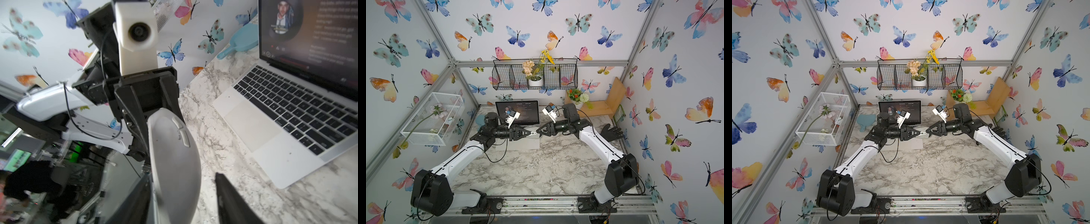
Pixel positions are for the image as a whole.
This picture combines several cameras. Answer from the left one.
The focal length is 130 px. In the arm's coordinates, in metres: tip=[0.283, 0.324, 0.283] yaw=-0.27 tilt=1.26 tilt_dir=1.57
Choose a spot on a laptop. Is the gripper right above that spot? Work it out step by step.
Laptop: pixel (290, 116)
Going straight down, the gripper lands at: (180, 182)
Gap right in the picture ≈ 0.118 m
Gap up in the picture ≈ 0.161 m
Picture right, in the arm's axes = (cos(yaw), sin(yaw)) = (cos(-0.27), sin(-0.27)) = (0.964, -0.267)
Picture up, in the arm's axes = (-sin(yaw), cos(yaw)) = (0.267, 0.964)
Move = gap right · picture right + gap up · picture up = 0.118 · (0.964, -0.267) + 0.161 · (0.267, 0.964) = (0.157, 0.124) m
New position = tip + move = (0.283, 0.324) + (0.157, 0.124) = (0.440, 0.448) m
Distance to move = √(0.157² + 0.124²) = 0.200 m
Lined up (within 0.02 m)? 0.200 ≥ 0.02, so no
